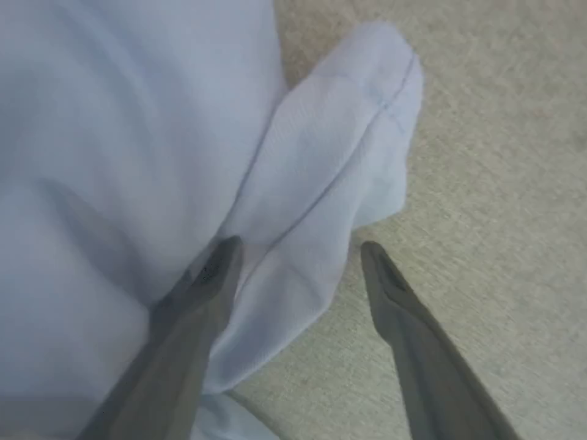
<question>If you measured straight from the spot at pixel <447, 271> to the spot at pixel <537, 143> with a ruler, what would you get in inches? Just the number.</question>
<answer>2.5</answer>
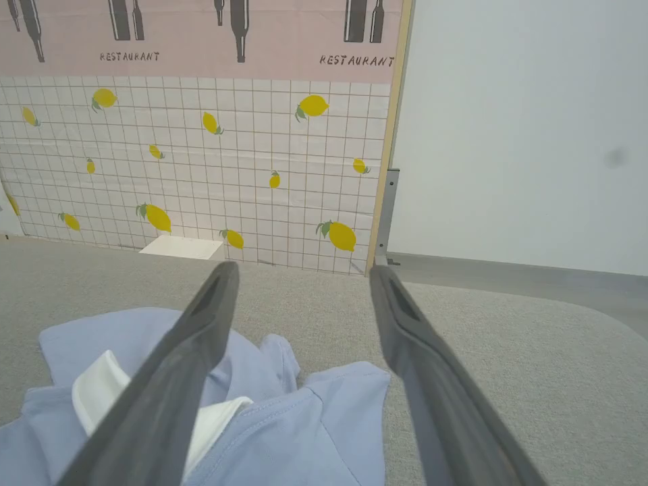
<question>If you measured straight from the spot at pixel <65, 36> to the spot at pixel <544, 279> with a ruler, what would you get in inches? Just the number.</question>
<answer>65.2</answer>
